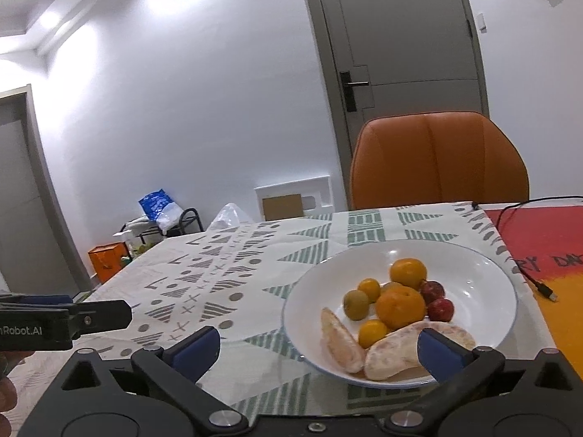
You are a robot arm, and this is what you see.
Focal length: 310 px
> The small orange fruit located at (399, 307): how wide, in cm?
I'd put it at 4.1cm.
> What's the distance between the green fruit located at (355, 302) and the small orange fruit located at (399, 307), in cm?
Just about 4.8cm.
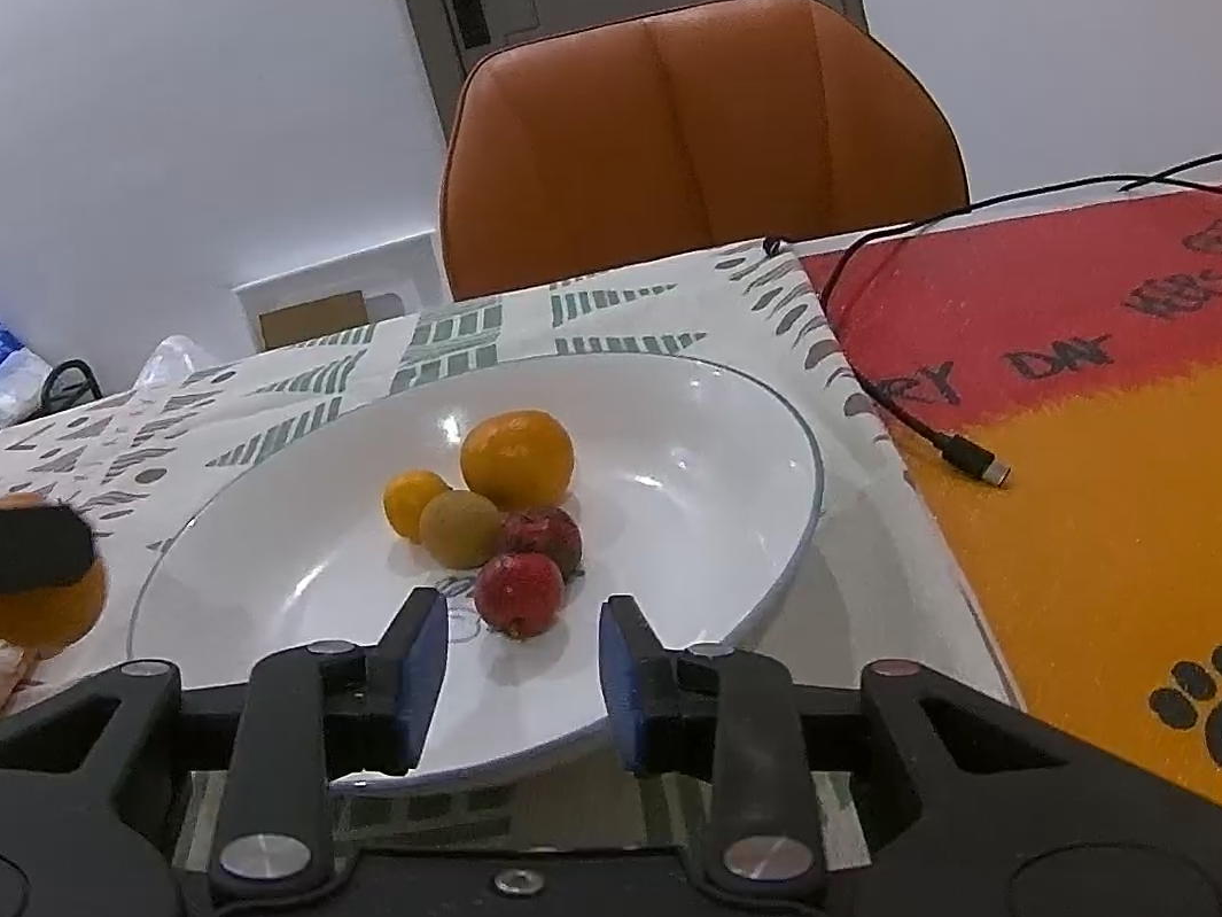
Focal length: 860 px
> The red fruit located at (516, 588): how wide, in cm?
I'd put it at 2.4cm.
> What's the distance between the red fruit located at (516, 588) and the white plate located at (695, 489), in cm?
Just about 6.9cm.
